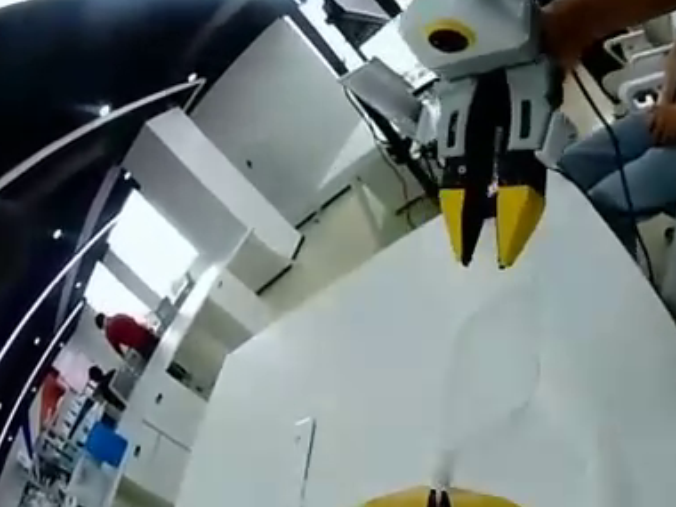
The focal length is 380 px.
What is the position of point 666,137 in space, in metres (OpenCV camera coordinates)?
(0.737, -0.321, 0.609)

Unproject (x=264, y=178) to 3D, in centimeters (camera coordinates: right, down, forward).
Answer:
(-109.4, -108.3, 533.0)

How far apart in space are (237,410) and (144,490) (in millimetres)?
1740

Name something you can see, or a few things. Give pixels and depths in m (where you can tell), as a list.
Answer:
- long curved tabletop [386,401]: 0.542 m
- clear plastic zip bag [484,392]

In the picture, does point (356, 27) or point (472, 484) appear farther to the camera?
point (356, 27)

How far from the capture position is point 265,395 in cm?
86.5

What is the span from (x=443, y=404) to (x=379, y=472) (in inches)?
5.13

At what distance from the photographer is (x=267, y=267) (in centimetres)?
461.9

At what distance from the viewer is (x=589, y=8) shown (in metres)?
0.205

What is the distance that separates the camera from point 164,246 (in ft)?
18.536

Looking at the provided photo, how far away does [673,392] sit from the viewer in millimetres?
230

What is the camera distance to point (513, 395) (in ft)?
1.251

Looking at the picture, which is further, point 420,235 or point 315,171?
point 315,171

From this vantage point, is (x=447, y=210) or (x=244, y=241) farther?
(x=244, y=241)

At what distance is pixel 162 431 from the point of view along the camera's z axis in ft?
7.192

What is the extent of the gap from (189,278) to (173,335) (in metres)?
2.040

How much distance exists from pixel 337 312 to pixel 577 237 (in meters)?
0.569

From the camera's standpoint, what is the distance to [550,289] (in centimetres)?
45.4
